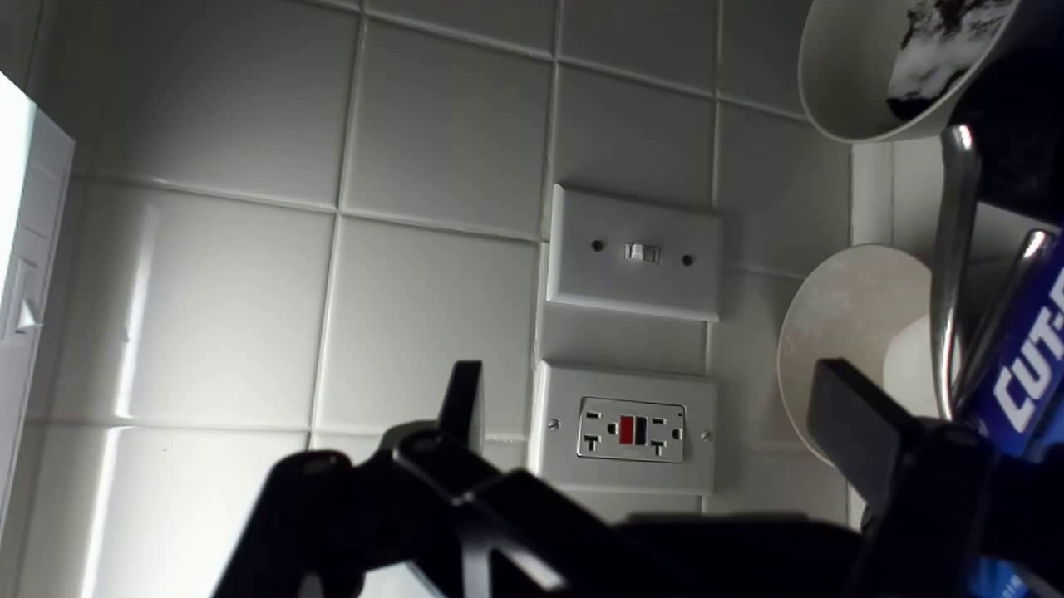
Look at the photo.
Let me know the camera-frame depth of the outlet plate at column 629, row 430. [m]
0.349 m
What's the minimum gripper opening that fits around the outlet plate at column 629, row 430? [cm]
3.3 cm
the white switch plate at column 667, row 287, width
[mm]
66 mm
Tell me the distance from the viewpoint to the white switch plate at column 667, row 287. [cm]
36.8 cm
